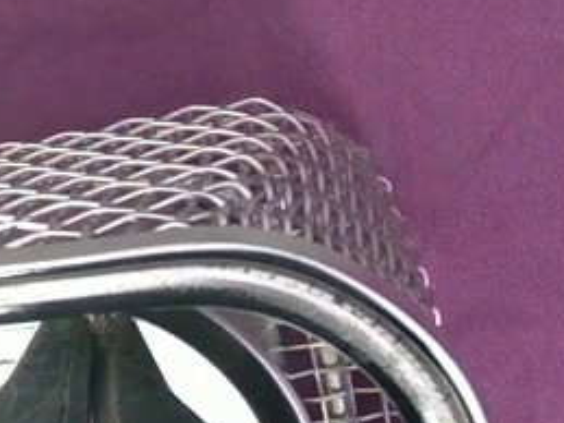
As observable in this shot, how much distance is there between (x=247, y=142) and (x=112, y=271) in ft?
0.128

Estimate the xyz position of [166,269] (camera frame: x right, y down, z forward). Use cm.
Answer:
(-1.0, 0.5, 8.3)

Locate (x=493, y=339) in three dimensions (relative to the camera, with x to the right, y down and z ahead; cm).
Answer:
(3.4, 2.1, 16.2)

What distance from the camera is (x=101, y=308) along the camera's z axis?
0.085 metres

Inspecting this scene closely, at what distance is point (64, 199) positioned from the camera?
0.105 meters

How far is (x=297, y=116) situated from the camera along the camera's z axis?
13.2 centimetres

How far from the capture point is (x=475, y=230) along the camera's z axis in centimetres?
15.5

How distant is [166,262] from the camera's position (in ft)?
0.273

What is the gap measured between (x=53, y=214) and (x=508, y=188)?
7.7 centimetres

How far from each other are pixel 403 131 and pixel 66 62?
2.09 inches

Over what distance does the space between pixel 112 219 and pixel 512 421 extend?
0.320ft

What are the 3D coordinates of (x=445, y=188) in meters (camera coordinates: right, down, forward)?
(0.024, -0.003, 0.152)

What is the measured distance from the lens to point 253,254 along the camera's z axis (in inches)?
3.30

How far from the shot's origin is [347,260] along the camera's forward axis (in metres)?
0.086

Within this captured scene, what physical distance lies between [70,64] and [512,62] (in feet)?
0.216

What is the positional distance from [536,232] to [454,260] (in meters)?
0.013

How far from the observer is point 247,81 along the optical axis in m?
0.146

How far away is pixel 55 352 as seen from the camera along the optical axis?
117 mm
